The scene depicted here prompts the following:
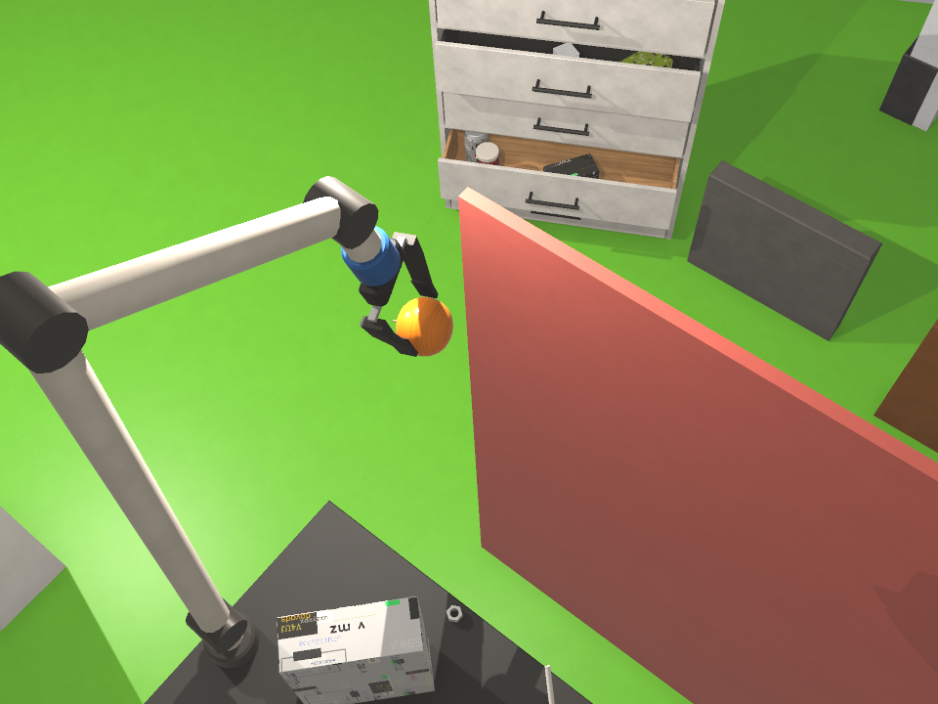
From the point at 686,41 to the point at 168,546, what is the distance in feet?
5.586

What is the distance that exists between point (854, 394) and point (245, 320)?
1628 mm

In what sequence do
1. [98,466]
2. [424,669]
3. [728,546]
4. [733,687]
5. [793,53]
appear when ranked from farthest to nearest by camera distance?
1. [793,53]
2. [733,687]
3. [728,546]
4. [424,669]
5. [98,466]

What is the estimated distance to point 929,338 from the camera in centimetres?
221.9

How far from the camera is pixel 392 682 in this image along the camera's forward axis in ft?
4.083

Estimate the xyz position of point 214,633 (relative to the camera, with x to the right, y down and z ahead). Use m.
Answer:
(-0.316, 0.349, 1.246)

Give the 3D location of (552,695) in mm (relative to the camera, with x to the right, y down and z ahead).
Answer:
(82, 339, 989)

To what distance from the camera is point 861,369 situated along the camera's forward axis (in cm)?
261.8

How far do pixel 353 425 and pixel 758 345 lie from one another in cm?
109.1

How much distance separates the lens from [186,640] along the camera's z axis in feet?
7.576

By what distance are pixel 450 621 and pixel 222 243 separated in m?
0.704

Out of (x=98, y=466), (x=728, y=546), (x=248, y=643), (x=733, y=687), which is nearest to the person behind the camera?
(x=98, y=466)

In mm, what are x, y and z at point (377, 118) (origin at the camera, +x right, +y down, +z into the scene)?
(-286, -729, 3137)

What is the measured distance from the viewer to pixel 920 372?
7.594ft

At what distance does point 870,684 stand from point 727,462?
1.637 ft

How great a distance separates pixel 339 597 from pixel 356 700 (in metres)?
0.145

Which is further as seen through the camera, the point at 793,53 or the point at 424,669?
the point at 793,53

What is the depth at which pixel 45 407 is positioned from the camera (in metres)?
2.641

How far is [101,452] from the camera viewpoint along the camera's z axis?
855 mm

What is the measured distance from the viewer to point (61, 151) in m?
3.111

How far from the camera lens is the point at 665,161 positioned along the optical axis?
8.839 feet

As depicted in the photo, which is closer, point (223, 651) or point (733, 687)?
point (223, 651)

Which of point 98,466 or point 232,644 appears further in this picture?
point 232,644
